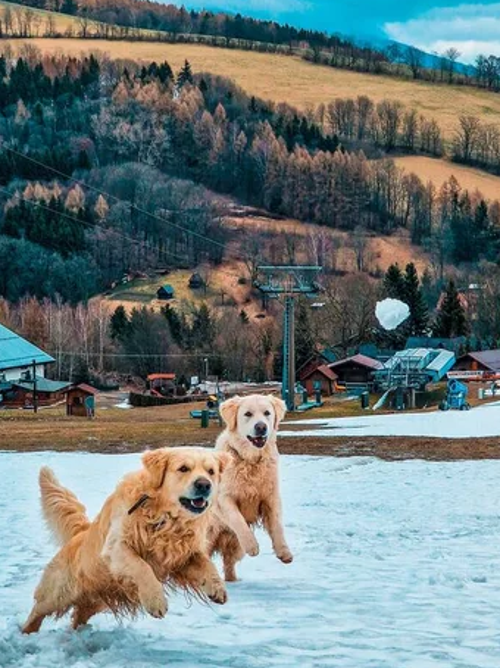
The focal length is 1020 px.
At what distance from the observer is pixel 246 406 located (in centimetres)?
996

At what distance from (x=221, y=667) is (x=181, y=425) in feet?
115

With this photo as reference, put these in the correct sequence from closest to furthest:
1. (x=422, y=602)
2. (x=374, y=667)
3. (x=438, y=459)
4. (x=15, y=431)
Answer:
(x=374, y=667) < (x=422, y=602) < (x=438, y=459) < (x=15, y=431)

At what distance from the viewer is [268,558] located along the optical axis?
1054 cm

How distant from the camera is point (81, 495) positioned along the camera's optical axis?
16.5 m

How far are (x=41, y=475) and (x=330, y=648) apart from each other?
264cm

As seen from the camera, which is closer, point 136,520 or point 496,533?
point 136,520

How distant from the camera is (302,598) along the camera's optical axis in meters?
8.49

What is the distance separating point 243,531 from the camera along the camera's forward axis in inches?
372

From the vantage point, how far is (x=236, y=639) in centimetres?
700

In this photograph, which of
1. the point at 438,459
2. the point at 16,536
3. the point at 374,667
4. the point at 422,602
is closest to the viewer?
the point at 374,667

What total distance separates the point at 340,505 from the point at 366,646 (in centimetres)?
886

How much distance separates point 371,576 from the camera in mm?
9691

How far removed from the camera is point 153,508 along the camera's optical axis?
688cm

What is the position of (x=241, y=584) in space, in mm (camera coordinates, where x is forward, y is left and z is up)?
(9002, 72, -2227)

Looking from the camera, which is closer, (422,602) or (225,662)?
(225,662)

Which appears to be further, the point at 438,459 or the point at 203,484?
the point at 438,459

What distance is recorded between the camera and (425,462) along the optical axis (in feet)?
74.6

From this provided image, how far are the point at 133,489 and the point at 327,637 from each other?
172 centimetres

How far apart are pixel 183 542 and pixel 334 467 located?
15364 millimetres

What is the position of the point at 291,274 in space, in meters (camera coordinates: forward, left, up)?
(52.80, -2.17, 3.08)

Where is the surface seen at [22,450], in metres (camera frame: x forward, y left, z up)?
(27.74, 6.20, -3.19)

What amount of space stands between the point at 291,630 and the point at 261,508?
2.85m
